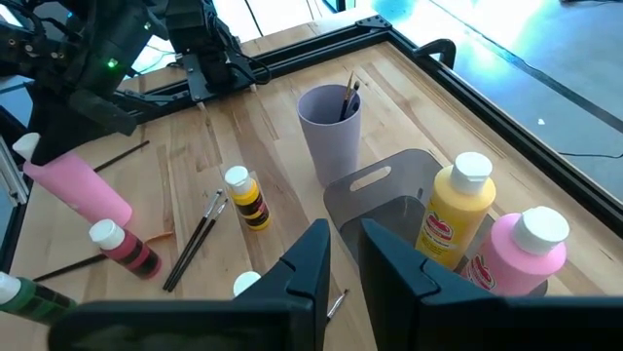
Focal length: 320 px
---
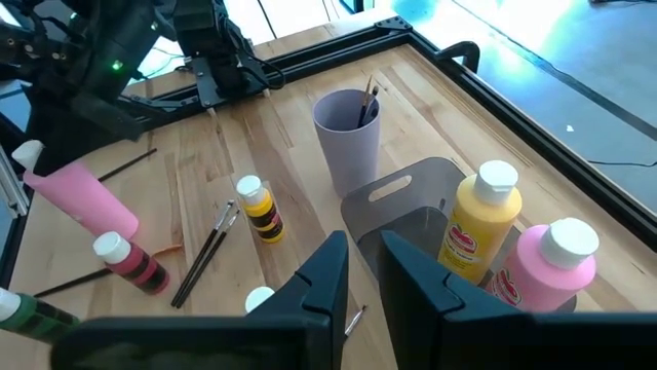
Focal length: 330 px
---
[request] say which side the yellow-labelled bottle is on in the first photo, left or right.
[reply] right
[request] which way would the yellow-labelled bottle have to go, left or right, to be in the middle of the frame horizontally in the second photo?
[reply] left
